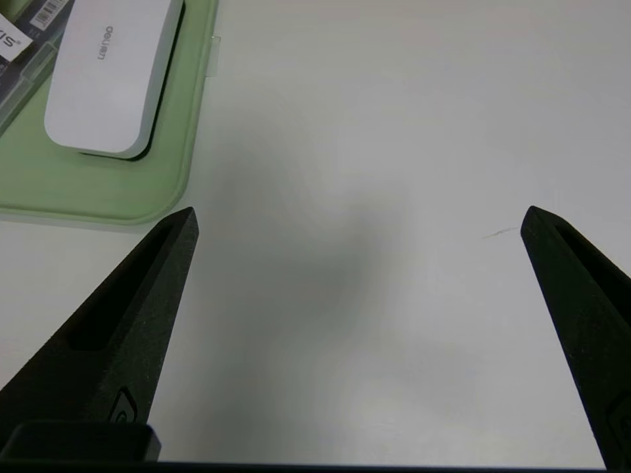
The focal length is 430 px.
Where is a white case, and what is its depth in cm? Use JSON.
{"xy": [108, 78], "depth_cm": 25.2}
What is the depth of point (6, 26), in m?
0.259
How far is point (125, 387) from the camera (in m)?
0.075
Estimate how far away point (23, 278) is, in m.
0.266
